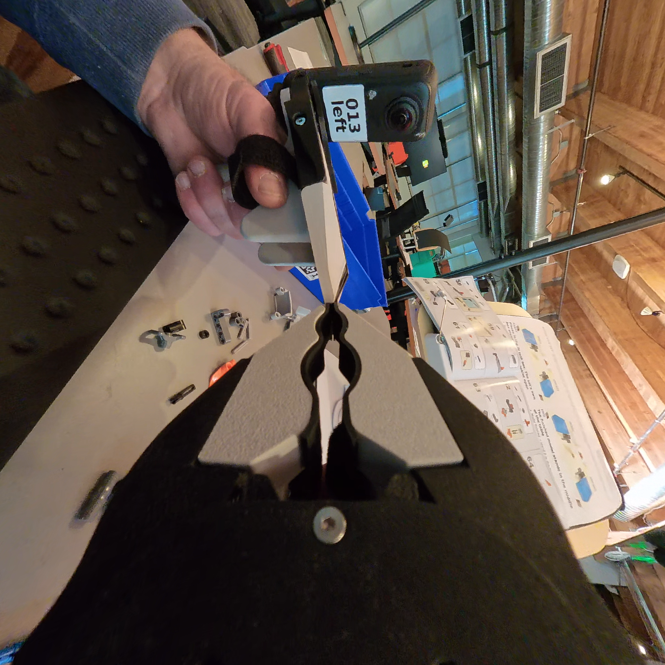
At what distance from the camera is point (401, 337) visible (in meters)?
2.573

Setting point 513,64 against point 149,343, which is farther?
point 513,64

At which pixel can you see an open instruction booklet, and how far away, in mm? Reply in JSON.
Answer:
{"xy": [504, 378], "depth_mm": 388}

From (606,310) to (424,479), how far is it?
6.063 m

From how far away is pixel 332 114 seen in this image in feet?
0.697

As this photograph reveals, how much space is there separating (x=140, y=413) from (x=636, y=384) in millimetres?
5938

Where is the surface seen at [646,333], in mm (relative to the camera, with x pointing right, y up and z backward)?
(4433, -17, -3935)

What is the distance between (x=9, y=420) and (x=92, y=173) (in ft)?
0.482

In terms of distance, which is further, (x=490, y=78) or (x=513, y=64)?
(x=490, y=78)

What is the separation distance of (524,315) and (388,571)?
1.722 feet

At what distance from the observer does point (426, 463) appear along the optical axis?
0.064 meters

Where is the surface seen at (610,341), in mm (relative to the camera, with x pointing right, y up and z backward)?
(4263, -141, -4273)

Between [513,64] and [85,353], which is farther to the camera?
[513,64]

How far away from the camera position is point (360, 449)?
0.232 ft

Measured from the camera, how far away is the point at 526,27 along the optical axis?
3253mm

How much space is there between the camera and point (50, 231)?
14.6 cm

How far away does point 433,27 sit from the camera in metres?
4.974

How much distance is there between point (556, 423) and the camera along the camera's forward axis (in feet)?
1.286
